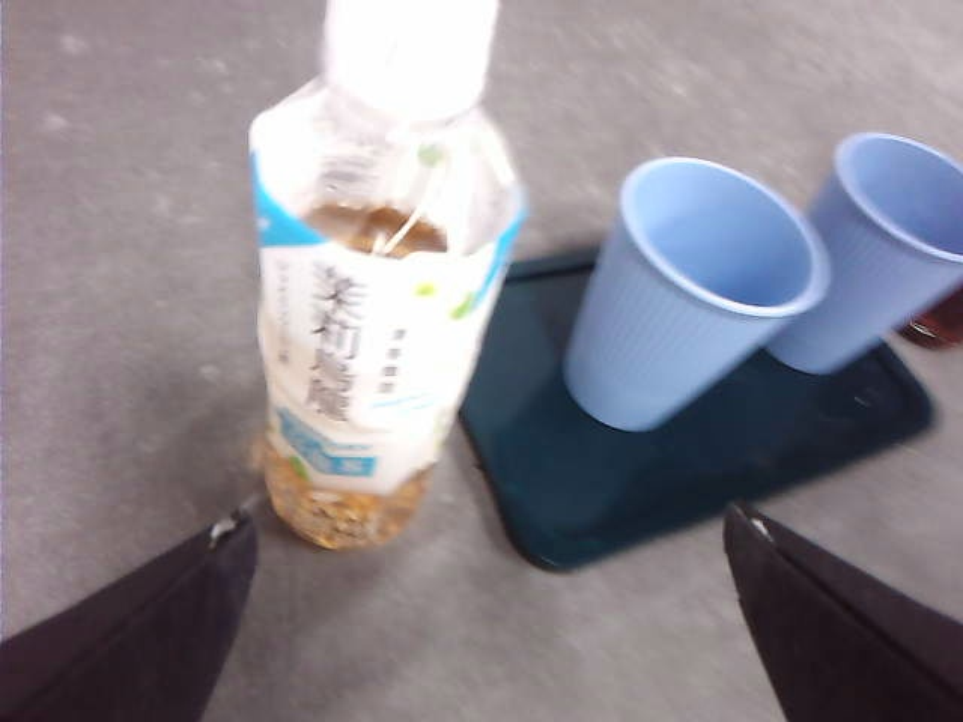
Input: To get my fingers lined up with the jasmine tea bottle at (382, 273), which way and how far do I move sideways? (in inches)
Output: left 0.9
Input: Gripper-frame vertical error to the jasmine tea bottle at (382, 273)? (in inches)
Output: up 1.5
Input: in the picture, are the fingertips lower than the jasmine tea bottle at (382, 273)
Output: yes
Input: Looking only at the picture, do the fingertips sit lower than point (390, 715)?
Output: no
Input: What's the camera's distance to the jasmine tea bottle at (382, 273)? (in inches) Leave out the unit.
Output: 5.5
